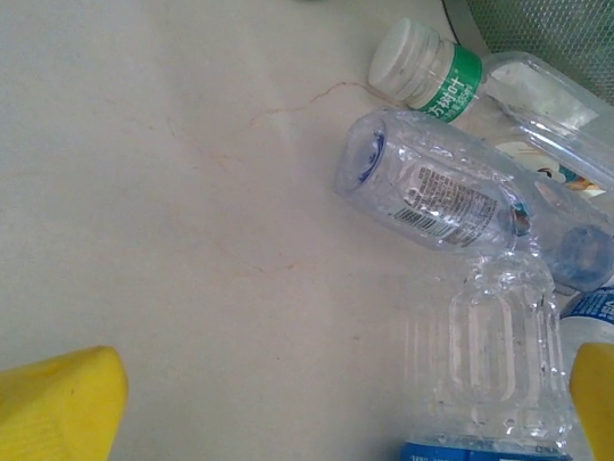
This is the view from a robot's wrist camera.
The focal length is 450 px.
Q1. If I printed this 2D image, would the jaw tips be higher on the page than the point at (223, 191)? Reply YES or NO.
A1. NO.

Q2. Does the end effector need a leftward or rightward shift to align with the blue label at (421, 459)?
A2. Right.

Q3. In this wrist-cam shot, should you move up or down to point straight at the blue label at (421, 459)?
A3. Down.

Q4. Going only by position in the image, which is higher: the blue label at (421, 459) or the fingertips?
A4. The fingertips.

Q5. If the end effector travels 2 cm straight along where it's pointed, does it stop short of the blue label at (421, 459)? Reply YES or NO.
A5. YES.

